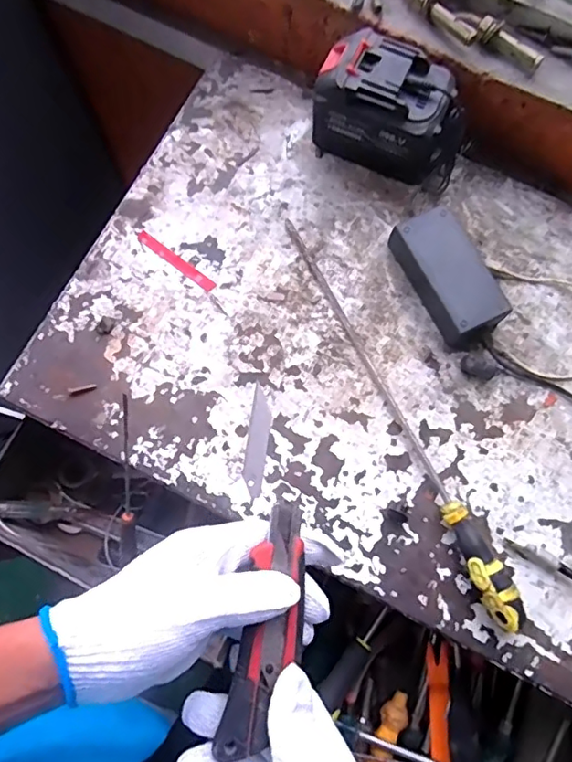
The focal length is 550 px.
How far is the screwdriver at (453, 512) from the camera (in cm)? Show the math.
Edges: (289, 220), (514, 632)
Actual size across the line of sight ≈ 39.6 cm
Apparent size = √((514 − 289)² + (632 − 220)²) = 469 px
Depth = focal length × actual size ÷ apparent size = 550 × 39.6 ÷ 469 = 46.4 cm
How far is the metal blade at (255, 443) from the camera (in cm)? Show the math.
Edges: (265, 395), (250, 501)
Actual size across the line of sight ≈ 9.2 cm
Apparent size = √((265 − 250)² + (501 − 395)²) = 107 px
Depth = focal length × actual size ÷ apparent size = 550 × 9.2 ÷ 107 = 47.3 cm
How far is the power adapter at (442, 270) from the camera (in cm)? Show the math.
Edges: (406, 220), (479, 340)
Actual size across the line of sight ≈ 12.4 cm
Apparent size = √((479 − 406)² + (340 − 220)²) = 140 px
Depth = focal length × actual size ÷ apparent size = 550 × 12.4 ÷ 140 = 48.7 cm
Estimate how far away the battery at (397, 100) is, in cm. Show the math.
Edges: (314, 84), (464, 132)
Actual size across the line of sight ≈ 14.3 cm
Apparent size = √((464 − 314)² + (132 − 84)²) = 157 px
Depth = focal length × actual size ÷ apparent size = 550 × 14.3 ÷ 157 = 50.1 cm
